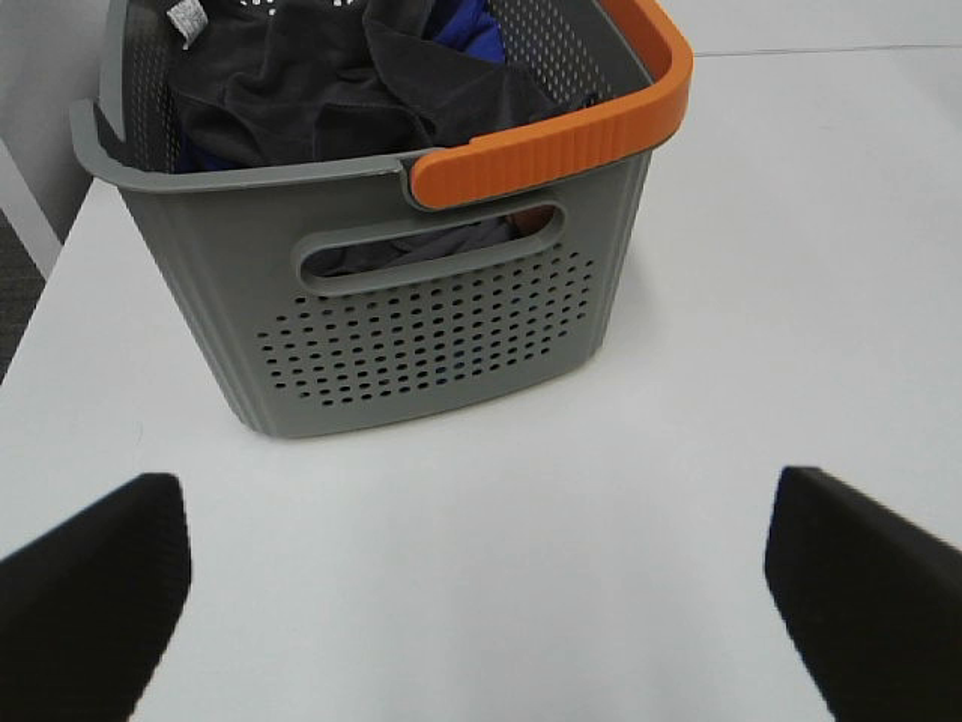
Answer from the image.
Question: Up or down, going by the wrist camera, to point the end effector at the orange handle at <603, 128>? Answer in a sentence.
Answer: It has to go up to point at the orange handle at <603, 128>.

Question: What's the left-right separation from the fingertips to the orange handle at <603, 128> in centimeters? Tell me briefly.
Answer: 5cm right, approximately.

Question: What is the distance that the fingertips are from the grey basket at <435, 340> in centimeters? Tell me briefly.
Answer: Around 26cm to the grey basket at <435, 340>.

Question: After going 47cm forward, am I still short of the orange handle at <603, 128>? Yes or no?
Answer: No

